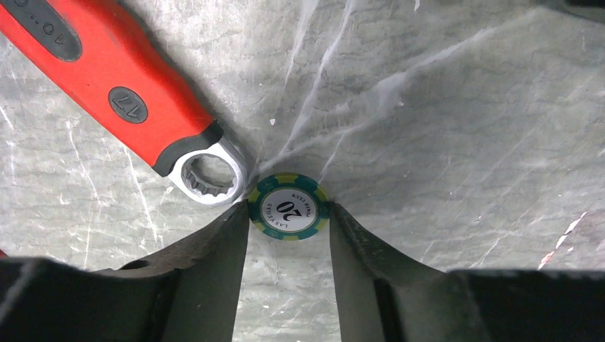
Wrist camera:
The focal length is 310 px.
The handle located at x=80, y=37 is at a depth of 9.7 centimeters.
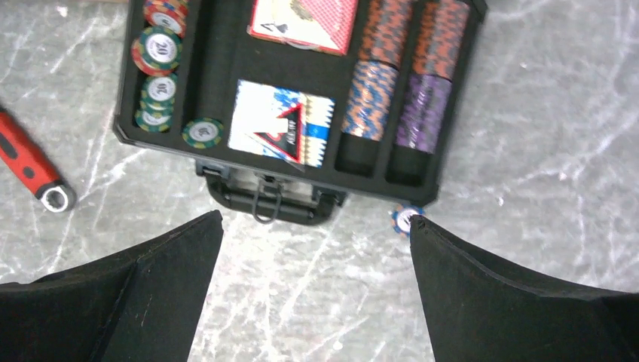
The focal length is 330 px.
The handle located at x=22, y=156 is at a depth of 36.8 centimeters.
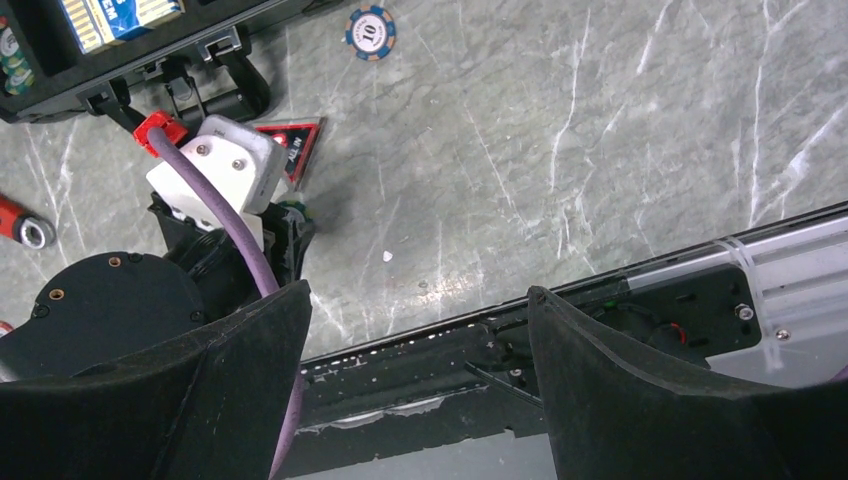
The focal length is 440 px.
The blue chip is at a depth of 33.6 centimeters.
